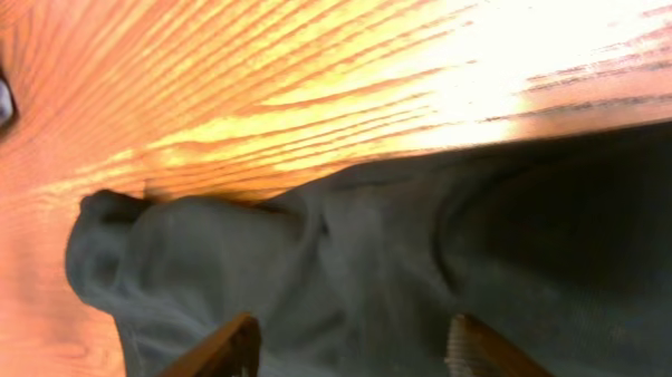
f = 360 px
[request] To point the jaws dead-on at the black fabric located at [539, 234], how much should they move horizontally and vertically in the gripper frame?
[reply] For a straight-on approach to the black fabric, shift the end effector 0.063 meters to the right and 0.009 meters up.
